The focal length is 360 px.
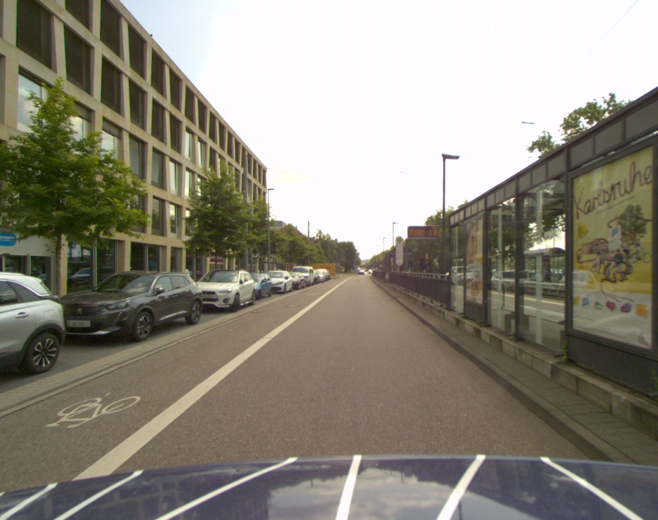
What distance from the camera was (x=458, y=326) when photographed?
26.0 feet

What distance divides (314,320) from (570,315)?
8982 mm

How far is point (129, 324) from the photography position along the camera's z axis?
26.7 ft

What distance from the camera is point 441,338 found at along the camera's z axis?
7.67 meters

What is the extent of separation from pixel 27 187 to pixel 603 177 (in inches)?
570

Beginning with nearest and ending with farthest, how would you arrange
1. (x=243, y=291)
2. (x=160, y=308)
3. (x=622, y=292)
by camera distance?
(x=622, y=292) < (x=160, y=308) < (x=243, y=291)

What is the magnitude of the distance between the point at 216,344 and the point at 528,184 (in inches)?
289

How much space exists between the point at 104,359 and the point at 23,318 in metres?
2.06

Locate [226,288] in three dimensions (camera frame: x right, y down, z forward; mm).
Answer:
(-3780, 1119, 14181)

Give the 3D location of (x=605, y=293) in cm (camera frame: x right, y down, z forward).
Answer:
(269, 33, 331)

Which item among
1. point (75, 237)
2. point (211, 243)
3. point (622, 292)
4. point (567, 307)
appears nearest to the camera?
point (622, 292)

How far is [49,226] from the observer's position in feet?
36.7

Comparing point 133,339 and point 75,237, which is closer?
point 133,339

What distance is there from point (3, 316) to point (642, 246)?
301 inches

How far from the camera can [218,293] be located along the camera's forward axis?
13.7 metres

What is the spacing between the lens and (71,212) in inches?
450

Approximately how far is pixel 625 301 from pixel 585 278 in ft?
1.97

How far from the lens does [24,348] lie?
224 inches

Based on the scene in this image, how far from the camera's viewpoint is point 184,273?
33741mm

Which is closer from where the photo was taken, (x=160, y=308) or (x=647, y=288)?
(x=647, y=288)

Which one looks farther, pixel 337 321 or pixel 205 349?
pixel 337 321

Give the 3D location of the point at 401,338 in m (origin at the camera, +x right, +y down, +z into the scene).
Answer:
(1.78, 1.86, 8.47)

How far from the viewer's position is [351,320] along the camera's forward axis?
11.7 meters
